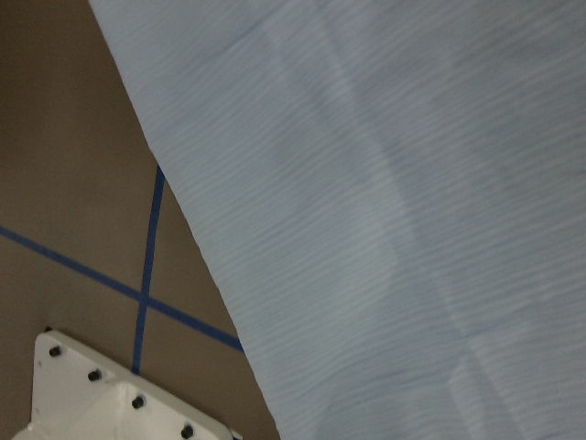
### Quick one: depth of the spot at (122, 280)?
15.7 inches

### How far from the spot at (68, 295) is the spot at (79, 152)?
5.9 inches

### Guess how far the spot at (121, 265) is from the lens.
15.6 inches

### Distance of the spot at (68, 295) from the lens?
17.1 inches

### Compute the depth of the spot at (121, 229) in camera coordinates.
15.3 inches

### camera to the spot at (173, 305) distance pls
14.9 inches

